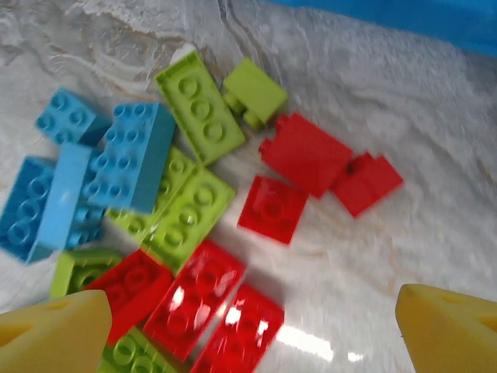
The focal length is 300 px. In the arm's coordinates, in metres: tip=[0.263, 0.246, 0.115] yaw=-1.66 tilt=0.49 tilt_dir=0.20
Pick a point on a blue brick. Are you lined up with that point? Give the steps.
Blue brick: pixel (25, 206)
Where the gripper would land: (275, 246)
Offset right in the image ~ -0.157 m
Offset up in the image ~ 0.028 m
Image right, in the arm's axes = (cos(yaw), sin(yaw)) = (cos(-1.66), sin(-1.66)) = (-0.089, -0.996)
Image up, in the arm's axes = (-sin(yaw), cos(yaw)) = (0.996, -0.089)
Move = offset right * image right + offset up * image up = -0.157 * (-0.089, -0.996) + 0.028 * (0.996, -0.089) = (0.042, 0.154) m
Target = tip + move = (0.263, 0.246) + (0.042, 0.154) = (0.305, 0.400) m
Distance to move = sqrt(0.042**2 + 0.154**2) = 0.160 m
Lined up (within 0.02 m)? 0.160 >= 0.02, so no
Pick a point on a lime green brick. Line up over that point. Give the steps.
Lime green brick: pixel (204, 118)
Where the gripper would land: (275, 246)
Offset right in the image ~ -0.040 m
Offset up in the image ~ 0.081 m
Image right, in the arm's axes = (cos(yaw), sin(yaw)) = (cos(-1.66), sin(-1.66)) = (-0.089, -0.996)
Image up, in the arm's axes = (-sin(yaw), cos(yaw)) = (0.996, -0.089)
Move = offset right * image right + offset up * image up = -0.040 * (-0.089, -0.996) + 0.081 * (0.996, -0.089) = (0.084, 0.033) m
Target = tip + move = (0.263, 0.246) + (0.084, 0.033) = (0.347, 0.279) m
Distance to move = sqrt(0.084**2 + 0.033**2) = 0.090 m
Lined up before moving (within 0.02 m)? 0.090 >= 0.02, so no
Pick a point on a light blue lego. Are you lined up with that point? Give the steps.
Light blue lego: pixel (130, 165)
Where the gripper would land: (275, 246)
Offset right in the image ~ -0.075 m
Offset up in the image ~ 0.051 m
Image right, in the arm's axes = (cos(yaw), sin(yaw)) = (cos(-1.66), sin(-1.66)) = (-0.089, -0.996)
Image up, in the arm's axes = (-sin(yaw), cos(yaw)) = (0.996, -0.089)
Move = offset right * image right + offset up * image up = -0.075 * (-0.089, -0.996) + 0.051 * (0.996, -0.089) = (0.057, 0.070) m
Target = tip + move = (0.263, 0.246) + (0.057, 0.070) = (0.320, 0.316) m
Distance to move = sqrt(0.057**2 + 0.070**2) = 0.090 m
Lined up (within 0.02 m)? 0.090 >= 0.02, so no
